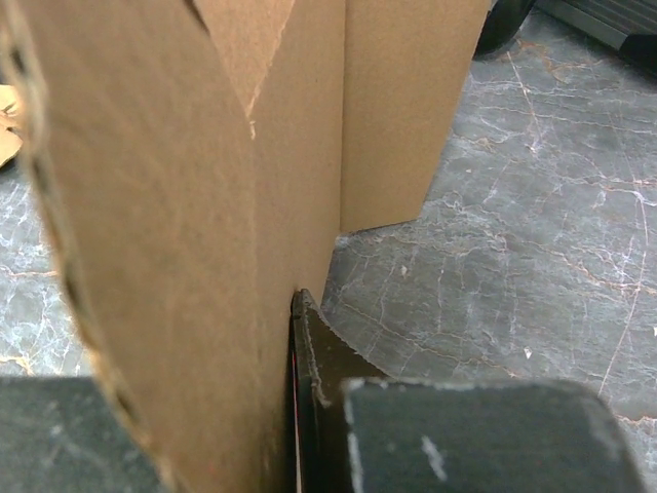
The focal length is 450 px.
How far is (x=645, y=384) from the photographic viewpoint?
0.21 metres

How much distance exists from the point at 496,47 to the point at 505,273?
15.3 cm

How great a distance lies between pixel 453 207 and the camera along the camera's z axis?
0.863 feet

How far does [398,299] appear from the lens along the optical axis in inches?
9.65

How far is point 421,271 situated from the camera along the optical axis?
0.25m

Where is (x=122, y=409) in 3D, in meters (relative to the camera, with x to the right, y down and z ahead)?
(-0.015, 0.012, 0.032)

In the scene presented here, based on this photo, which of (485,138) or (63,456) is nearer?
(63,456)

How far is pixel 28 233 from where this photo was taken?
314 mm

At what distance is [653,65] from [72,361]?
0.38 metres

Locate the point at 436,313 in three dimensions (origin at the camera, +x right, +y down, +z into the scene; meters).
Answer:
(0.057, 0.035, 0.239)

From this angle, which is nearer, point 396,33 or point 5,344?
point 396,33

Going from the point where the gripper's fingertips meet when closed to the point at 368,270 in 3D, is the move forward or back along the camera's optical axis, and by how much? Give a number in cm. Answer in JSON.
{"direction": "forward", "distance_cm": 10.7}

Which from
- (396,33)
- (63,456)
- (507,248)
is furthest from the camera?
(507,248)

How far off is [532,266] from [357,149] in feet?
0.37

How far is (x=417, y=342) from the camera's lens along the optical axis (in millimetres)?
234

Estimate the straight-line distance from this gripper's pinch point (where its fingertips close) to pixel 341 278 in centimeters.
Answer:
10.9

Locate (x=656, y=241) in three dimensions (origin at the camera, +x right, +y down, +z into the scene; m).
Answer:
(0.165, -0.002, 0.235)

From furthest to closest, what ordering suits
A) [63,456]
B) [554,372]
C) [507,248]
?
1. [507,248]
2. [554,372]
3. [63,456]

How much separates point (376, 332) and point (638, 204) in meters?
0.15

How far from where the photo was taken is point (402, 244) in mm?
258

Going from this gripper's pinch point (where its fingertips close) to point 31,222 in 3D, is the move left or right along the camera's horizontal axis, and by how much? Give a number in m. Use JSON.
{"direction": "left", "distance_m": 0.212}

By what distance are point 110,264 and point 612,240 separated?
0.26 meters

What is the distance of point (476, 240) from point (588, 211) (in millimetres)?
60

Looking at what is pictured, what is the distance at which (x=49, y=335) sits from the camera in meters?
0.27

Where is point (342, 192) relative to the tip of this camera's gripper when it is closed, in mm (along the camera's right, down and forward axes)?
(20, -45, 82)

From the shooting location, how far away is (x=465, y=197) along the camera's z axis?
10.42 inches

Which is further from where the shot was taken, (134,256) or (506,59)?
(506,59)
